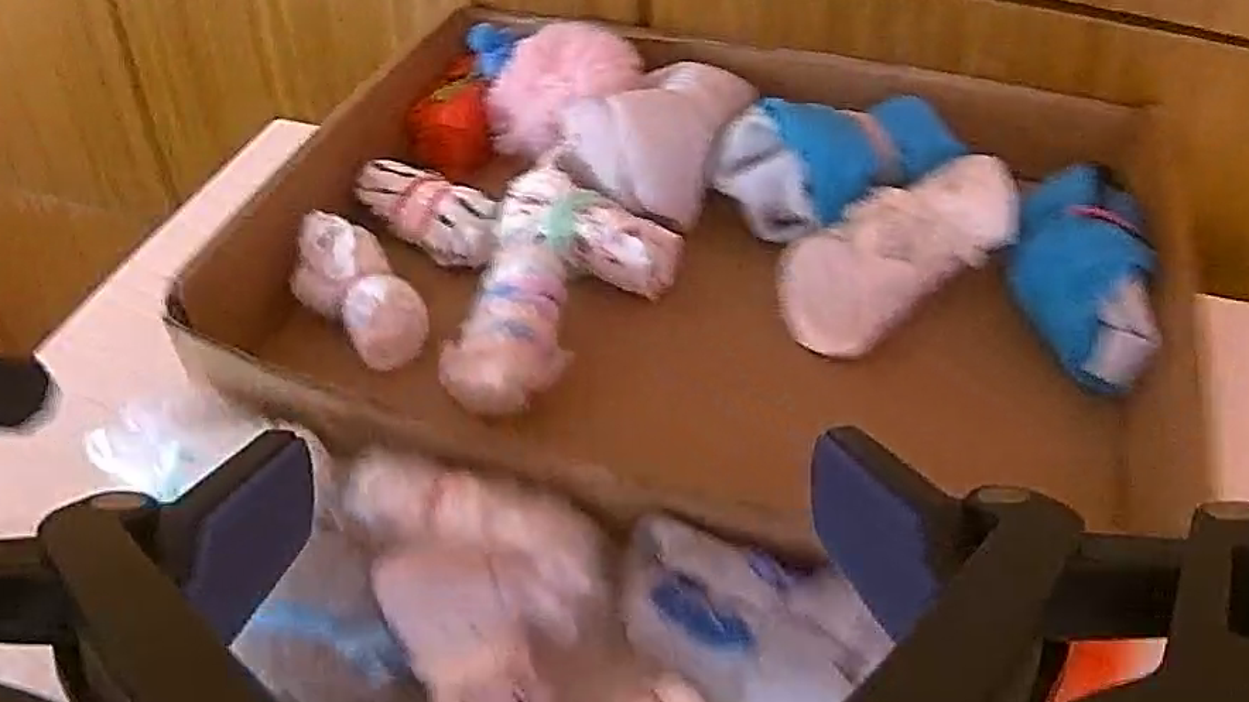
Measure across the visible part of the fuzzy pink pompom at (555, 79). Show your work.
Real span ≈ 6.4 cm
Opposite edges: (493, 126), (616, 34)
Span in pixels = √((616 − 493)² + (126 − 34)²) = 154 px
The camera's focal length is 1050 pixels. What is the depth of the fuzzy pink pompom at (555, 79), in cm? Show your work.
Depth = focal length × real span ÷ span in pixels = 1050 × 6.4 ÷ 154 = 43.6 cm
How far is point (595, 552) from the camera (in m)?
0.265
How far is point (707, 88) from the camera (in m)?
0.416
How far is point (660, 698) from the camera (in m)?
0.231
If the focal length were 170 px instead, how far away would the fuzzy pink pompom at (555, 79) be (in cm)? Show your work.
Depth = focal length × real span ÷ span in pixels = 170 × 6.4 ÷ 154 = 7.1 cm
